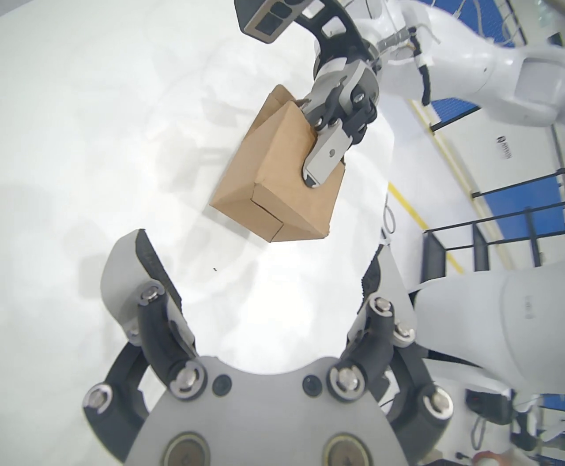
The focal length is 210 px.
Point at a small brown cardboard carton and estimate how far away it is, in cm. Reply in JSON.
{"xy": [261, 191], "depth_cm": 14.7}
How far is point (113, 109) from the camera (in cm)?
19.7
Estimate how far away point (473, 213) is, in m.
3.006
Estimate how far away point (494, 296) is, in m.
0.349
